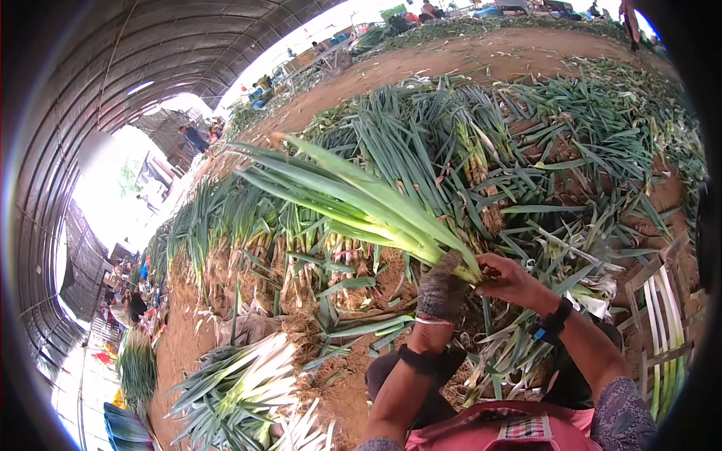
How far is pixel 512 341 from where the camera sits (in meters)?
0.532

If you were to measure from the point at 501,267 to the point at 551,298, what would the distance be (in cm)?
9.9

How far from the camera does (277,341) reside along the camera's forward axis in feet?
2.915

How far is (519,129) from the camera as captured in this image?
98.3 centimetres

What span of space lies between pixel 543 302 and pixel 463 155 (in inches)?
32.84

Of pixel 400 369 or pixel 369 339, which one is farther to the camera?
pixel 369 339

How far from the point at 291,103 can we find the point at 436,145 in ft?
13.112

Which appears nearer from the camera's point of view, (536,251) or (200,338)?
(536,251)

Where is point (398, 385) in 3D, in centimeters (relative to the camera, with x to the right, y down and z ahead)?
(5.2, 22.3, 28.7)

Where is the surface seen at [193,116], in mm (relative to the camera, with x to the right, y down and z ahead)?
(-8490, -5953, 8083)

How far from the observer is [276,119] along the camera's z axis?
3681mm

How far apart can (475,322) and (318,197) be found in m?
0.638

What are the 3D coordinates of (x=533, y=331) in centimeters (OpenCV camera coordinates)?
(29.3, 16.6, 29.2)

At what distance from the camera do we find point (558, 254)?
0.559 m

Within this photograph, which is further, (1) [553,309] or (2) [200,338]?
(2) [200,338]

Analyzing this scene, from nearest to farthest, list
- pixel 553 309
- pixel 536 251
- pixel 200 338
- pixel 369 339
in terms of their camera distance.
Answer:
pixel 553 309
pixel 536 251
pixel 369 339
pixel 200 338

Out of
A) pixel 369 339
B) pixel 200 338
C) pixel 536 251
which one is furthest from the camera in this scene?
pixel 200 338

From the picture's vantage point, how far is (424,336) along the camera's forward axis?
0.303m

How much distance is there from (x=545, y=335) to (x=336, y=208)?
1.434 feet

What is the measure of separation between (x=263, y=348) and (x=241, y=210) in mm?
955

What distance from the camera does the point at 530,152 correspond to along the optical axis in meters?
0.876

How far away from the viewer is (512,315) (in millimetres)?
582

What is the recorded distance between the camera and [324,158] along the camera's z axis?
34.7cm
